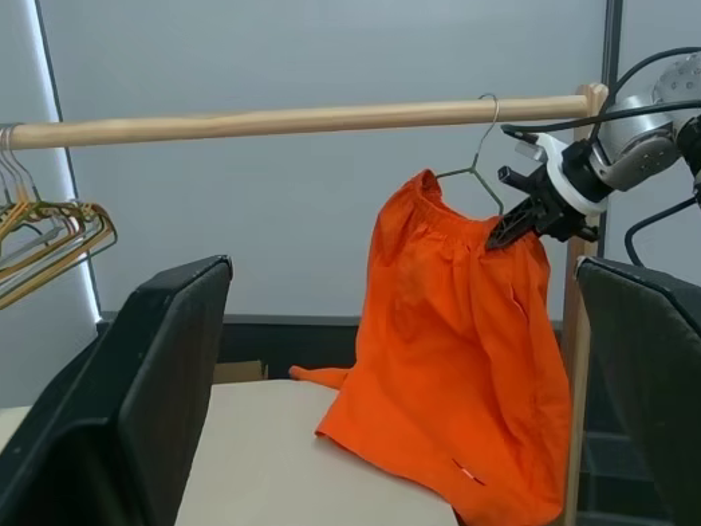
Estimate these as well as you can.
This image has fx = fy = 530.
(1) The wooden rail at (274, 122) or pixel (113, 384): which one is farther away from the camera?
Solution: The wooden rail at (274, 122).
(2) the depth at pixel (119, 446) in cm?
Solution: 6.2cm.
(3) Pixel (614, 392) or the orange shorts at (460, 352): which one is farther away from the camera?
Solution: The orange shorts at (460, 352).
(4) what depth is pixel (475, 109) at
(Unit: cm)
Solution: 52.6cm.
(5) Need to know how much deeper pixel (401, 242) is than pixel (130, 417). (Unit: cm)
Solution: 57.7cm.
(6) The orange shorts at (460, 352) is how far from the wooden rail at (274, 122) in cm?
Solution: 33.0cm.
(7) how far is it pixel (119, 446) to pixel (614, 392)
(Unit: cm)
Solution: 8.0cm.
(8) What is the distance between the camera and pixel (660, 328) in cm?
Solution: 7.9cm.
